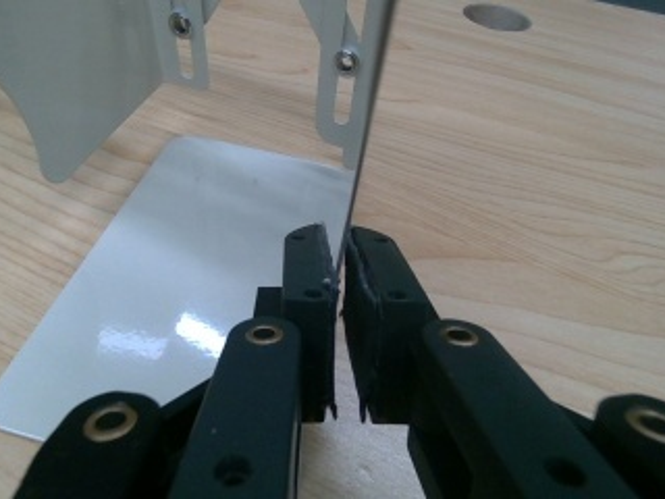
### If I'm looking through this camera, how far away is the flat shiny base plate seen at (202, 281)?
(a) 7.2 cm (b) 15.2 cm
b

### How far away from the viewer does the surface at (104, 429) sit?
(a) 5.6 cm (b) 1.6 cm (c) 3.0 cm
a

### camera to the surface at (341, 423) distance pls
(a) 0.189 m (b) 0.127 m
b

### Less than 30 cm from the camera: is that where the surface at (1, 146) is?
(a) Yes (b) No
a

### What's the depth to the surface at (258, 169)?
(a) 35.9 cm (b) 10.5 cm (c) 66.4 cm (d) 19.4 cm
d

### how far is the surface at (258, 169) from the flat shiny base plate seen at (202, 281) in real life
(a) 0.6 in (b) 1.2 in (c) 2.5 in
c

